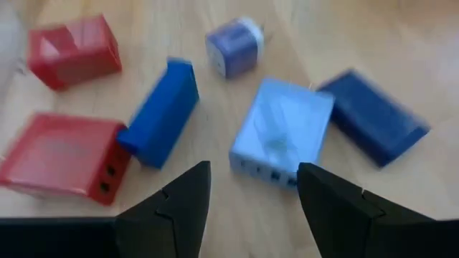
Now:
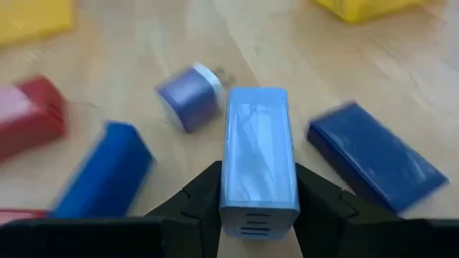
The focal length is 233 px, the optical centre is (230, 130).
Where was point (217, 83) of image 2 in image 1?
[260, 37]
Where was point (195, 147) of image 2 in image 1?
[234, 92]
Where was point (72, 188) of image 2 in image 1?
[146, 105]
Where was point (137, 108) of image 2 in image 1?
[182, 54]
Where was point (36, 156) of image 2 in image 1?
[97, 86]
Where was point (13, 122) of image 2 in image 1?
[83, 53]
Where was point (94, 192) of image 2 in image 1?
[163, 110]
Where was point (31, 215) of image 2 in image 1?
[113, 123]
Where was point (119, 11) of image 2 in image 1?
out of view
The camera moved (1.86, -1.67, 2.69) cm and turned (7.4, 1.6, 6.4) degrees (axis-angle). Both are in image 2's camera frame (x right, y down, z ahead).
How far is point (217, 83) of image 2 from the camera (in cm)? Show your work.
Same point in image 1: (260, 37)
Lens distortion: small
With the camera's turn undone = (260, 37) rotated by (-7.4, -1.6, -6.4) degrees = (244, 68)
Shift in x = 244 − 217 = 27 px
Pixels from centre = 244 − 230 = 14 px
Depth = (focal length × move right − pixels from centre × move ahead) / shift = (233 × 1.86 − 14 × 2.69) / 27 = (433.38 − 37.66) / 27 = 395.72 / 27 = 14.7 cm
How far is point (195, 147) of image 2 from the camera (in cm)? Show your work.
Same point in image 1: (234, 92)
Lens distortion: small
With the camera's turn undone = (234, 92) rotated by (-7.4, -1.6, -6.4) degrees = (225, 123)
Shift in x = 225 − 195 = 30 px
Pixels from centre = 225 − 230 = -5 px
Depth = (focal length × move right − pixels from centre × move ahead) / shift = (233 × 1.86 − (-5) × 2.69) / 30 = (433.38 − (-13.45)) / 30 = 446.83 / 30 = 14.9 cm
